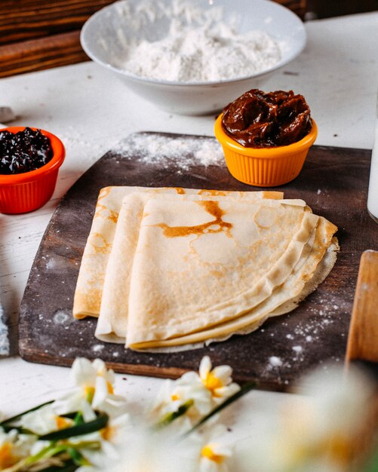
(1) What is the longest measurement of the jam located at (267, 118)? I need it in millimetres. A rough figure will do.
Solution: Approximately 74 mm.
